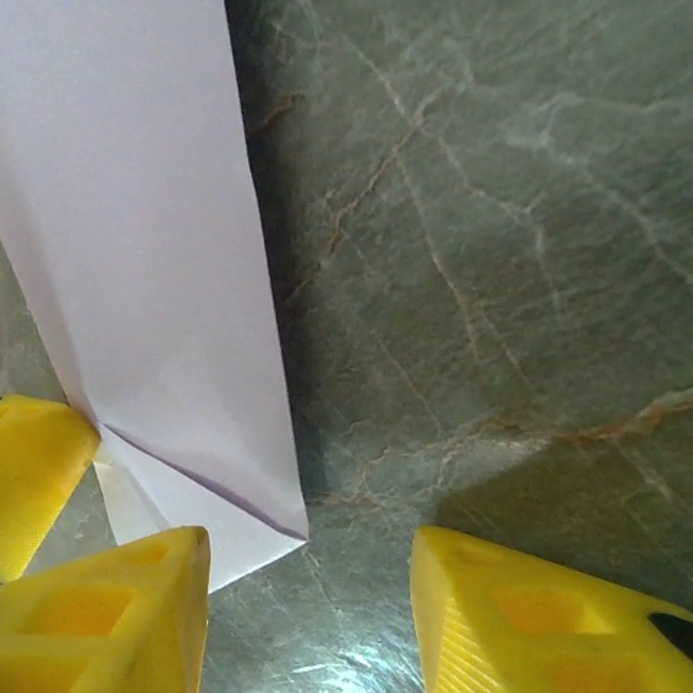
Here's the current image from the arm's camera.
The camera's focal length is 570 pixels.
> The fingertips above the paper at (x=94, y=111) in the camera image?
no
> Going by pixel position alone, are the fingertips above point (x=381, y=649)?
yes
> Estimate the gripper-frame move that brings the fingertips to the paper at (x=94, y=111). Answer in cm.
3.8 left / 6.6 up / 3.7 forward
